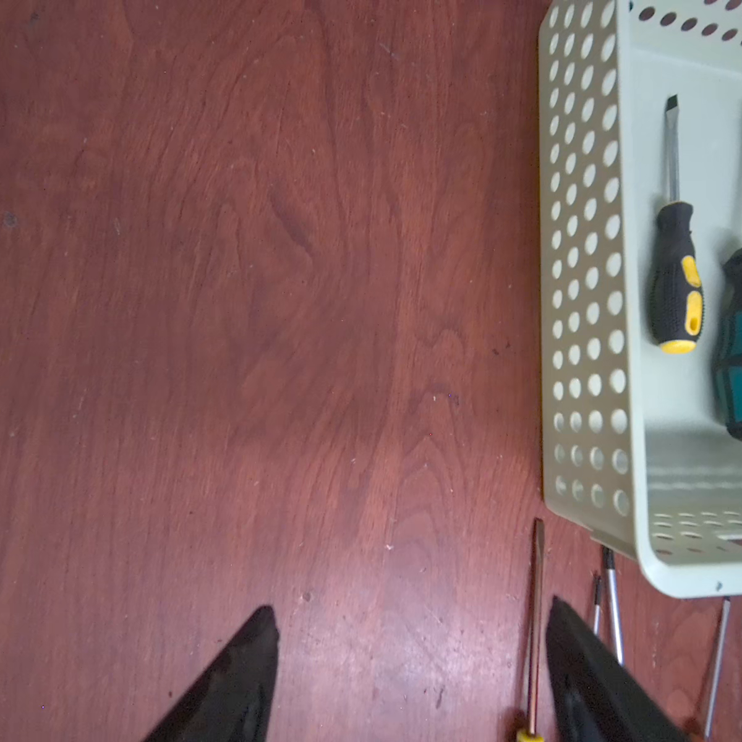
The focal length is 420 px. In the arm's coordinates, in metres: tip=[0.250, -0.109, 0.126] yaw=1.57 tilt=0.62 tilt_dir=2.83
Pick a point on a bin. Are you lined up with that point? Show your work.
Bin: at (583, 290)
Spot straight below the gripper: (361, 518)
Gap right in the image ≈ 0.095 m
Gap up in the image ≈ 0.100 m
Image right, in the arm's axes = (cos(yaw), sin(yaw)) = (cos(1.57), sin(1.57)) = (0.001, 1.000)
Image up, in the arm's axes = (-sin(yaw), cos(yaw)) = (-1.000, 0.001)
Move = gap right * image right + gap up * image up = 0.095 * (0.001, 1.000) + 0.100 * (-1.000, 0.001) = (-0.100, 0.095) m
New position = tip + move = (0.250, -0.109) + (-0.100, 0.095) = (0.150, -0.014) m
Distance to move = sqrt((-0.100)^2 + 0.095^2) = 0.138 m
Lined up (within 0.02 m)? 0.138 >= 0.02, so no
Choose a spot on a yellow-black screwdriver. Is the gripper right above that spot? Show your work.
Yellow-black screwdriver: at (676, 276)
Spot straight below the gripper: (361, 518)
Gap right in the image ≈ 0.171 m
Gap up in the image ≈ 0.119 m
Image right, in the arm's axes = (cos(yaw), sin(yaw)) = (cos(1.57), sin(1.57)) = (0.001, 1.000)
Image up, in the arm's axes = (-sin(yaw), cos(yaw)) = (-1.000, 0.001)
Move = gap right * image right + gap up * image up = 0.171 * (0.001, 1.000) + 0.119 * (-1.000, 0.001) = (-0.119, 0.171) m
New position = tip + move = (0.250, -0.109) + (-0.119, 0.171) = (0.131, 0.062) m
Distance to move = sqrt((-0.119)^2 + 0.171^2) = 0.208 m
Lined up (within 0.02 m)? 0.208 >= 0.02, so no
